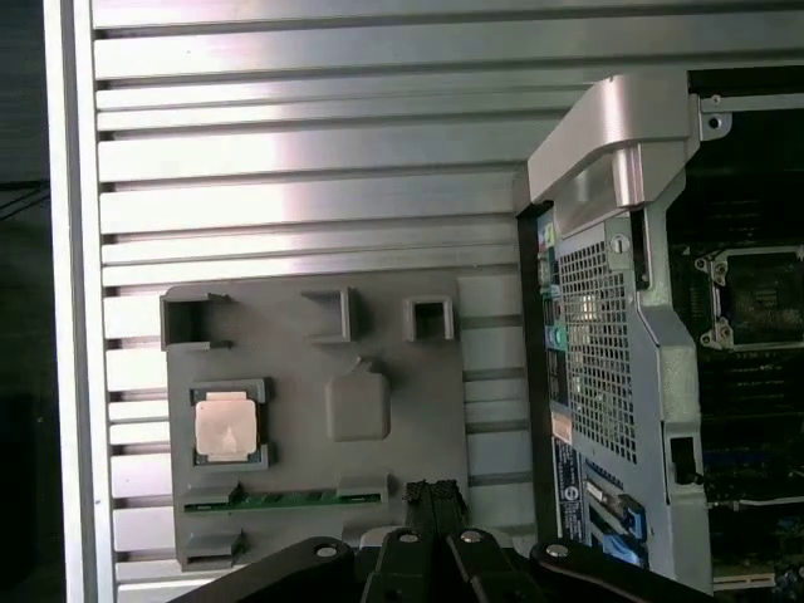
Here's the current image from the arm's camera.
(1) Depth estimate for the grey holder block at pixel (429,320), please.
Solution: approximately 35.8 centimeters
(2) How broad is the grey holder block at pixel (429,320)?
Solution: approximately 3.3 centimeters
